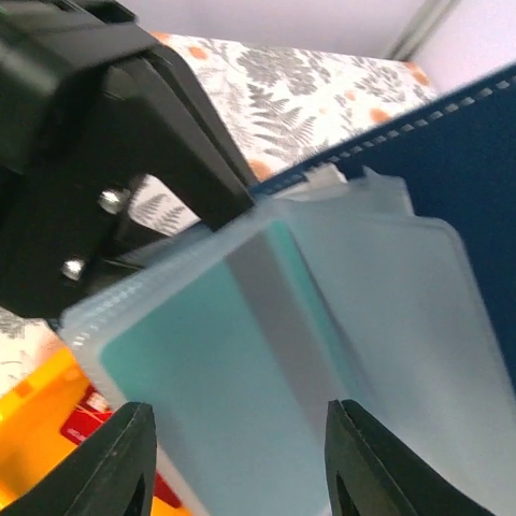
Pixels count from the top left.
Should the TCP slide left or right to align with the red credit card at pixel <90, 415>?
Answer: Left for the red credit card at pixel <90, 415>.
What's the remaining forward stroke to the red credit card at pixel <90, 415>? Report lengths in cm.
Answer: About 13.8 cm.
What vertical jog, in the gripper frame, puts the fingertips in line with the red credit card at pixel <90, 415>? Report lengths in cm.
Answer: Go 13.2 cm down.
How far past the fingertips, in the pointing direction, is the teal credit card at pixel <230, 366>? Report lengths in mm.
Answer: It's 16 mm.
